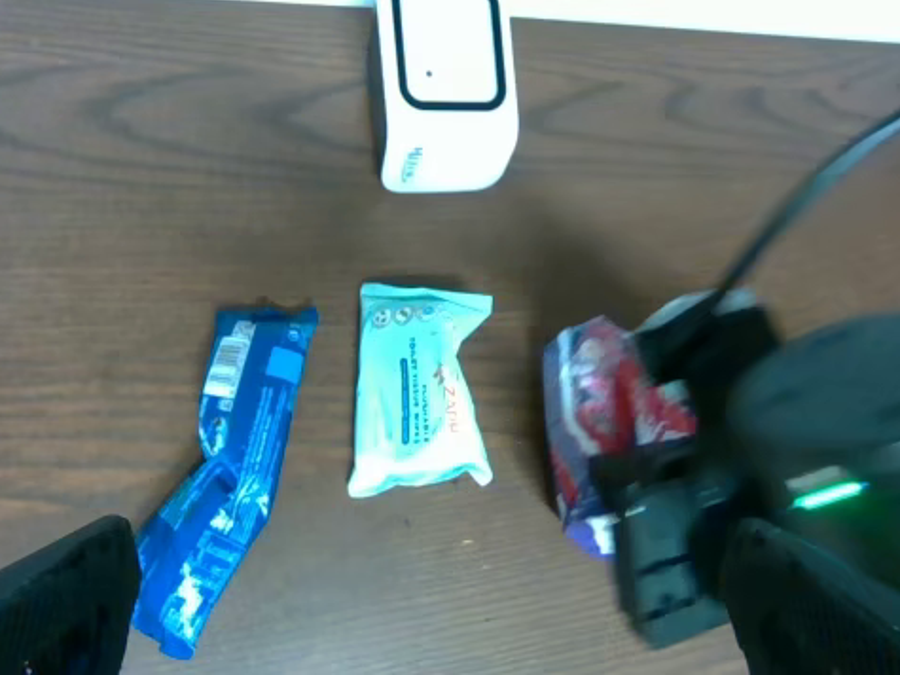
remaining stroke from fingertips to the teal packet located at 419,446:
8.2 inches
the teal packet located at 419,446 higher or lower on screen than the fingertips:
higher
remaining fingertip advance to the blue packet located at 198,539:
6.2 inches
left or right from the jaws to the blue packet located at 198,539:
left
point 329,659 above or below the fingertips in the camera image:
below
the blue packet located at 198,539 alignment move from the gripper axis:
4.5 inches to the left, 6.0 inches down
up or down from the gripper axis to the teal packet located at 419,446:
down
